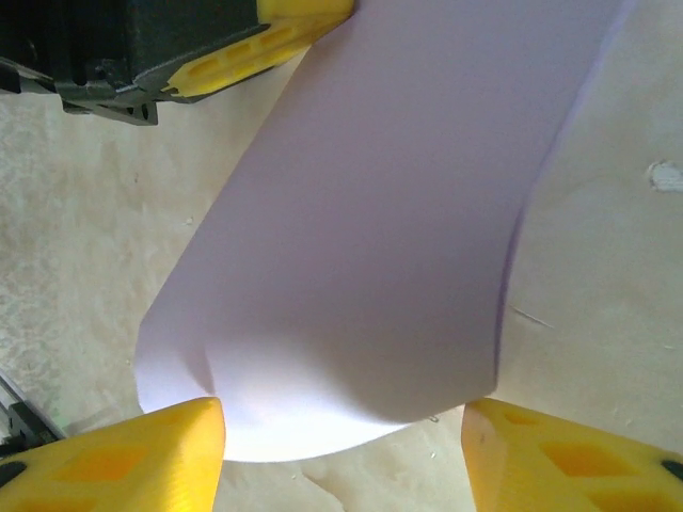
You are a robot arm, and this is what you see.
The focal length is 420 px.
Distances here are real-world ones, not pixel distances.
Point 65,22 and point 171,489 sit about 11.3 cm from each other.
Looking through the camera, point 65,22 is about 10.6 cm away.
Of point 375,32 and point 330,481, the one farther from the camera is point 330,481.
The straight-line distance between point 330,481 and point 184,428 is 9.5 cm.
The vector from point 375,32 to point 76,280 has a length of 27.0 cm.
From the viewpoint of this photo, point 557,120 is 9.9 cm away.
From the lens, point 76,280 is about 29.2 cm away.
